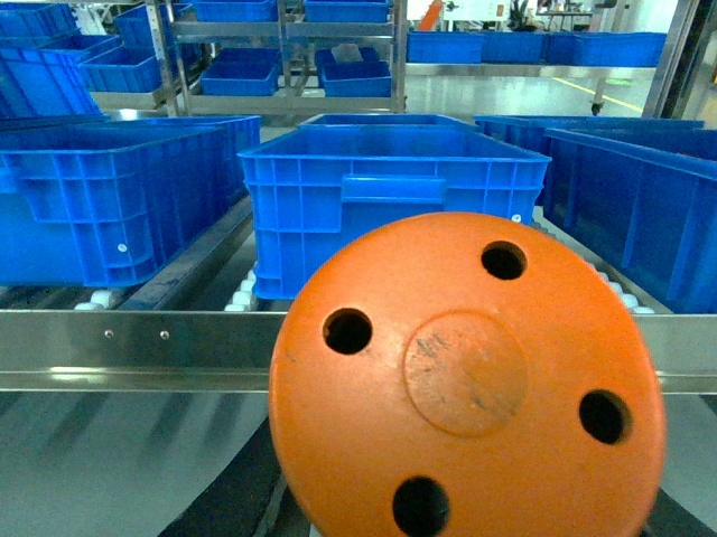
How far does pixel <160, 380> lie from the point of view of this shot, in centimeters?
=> 49.1 cm.
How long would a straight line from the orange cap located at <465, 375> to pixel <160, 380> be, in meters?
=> 0.492 m.
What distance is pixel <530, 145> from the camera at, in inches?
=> 34.7 in.
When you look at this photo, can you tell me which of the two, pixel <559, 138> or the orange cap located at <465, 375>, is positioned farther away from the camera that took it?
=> Pixel <559, 138>.
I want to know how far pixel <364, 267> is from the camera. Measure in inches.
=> 3.3 in.
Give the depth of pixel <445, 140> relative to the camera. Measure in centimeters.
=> 83.9 cm.
